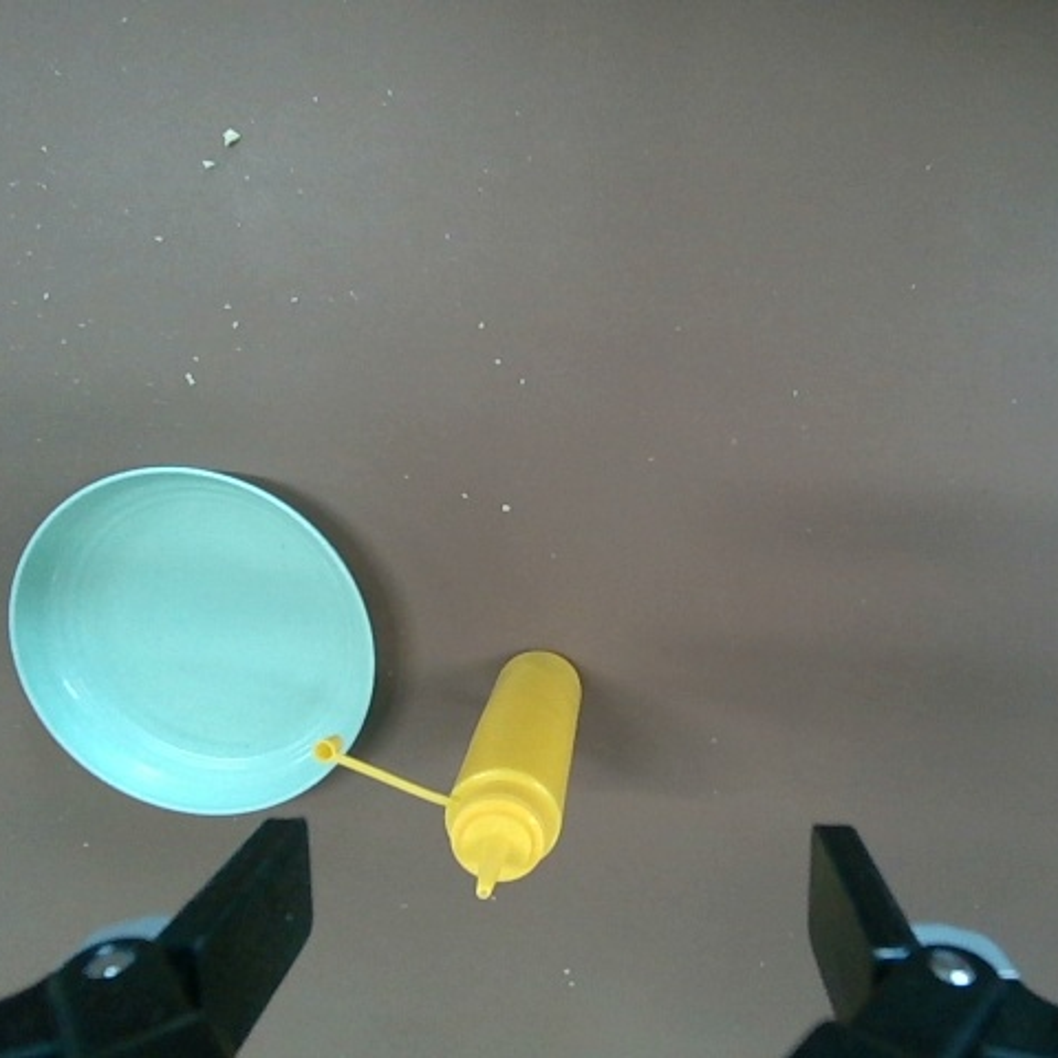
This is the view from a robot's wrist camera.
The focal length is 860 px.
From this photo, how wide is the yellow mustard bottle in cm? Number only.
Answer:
4.7
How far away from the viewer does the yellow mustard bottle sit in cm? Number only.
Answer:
33.8
